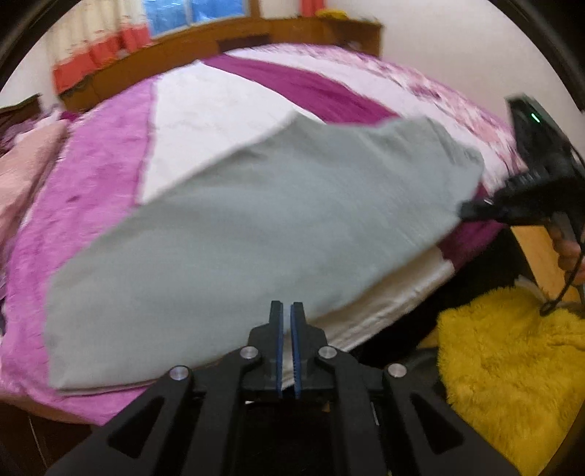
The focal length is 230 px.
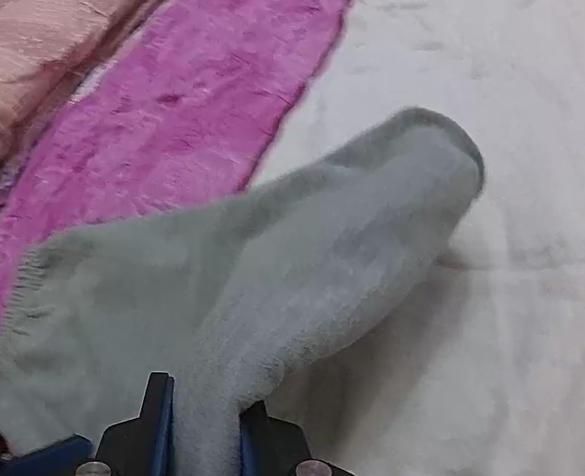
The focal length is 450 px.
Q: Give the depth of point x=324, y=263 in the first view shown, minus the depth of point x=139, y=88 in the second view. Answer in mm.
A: -337
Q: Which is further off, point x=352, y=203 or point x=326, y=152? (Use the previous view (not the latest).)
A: point x=326, y=152
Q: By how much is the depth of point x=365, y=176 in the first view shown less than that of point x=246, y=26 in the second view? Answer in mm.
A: 260
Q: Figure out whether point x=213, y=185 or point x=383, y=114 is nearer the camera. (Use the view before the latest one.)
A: point x=213, y=185
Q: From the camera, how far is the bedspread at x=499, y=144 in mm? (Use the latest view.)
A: 225
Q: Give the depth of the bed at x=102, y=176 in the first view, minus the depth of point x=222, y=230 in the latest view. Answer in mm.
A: 55
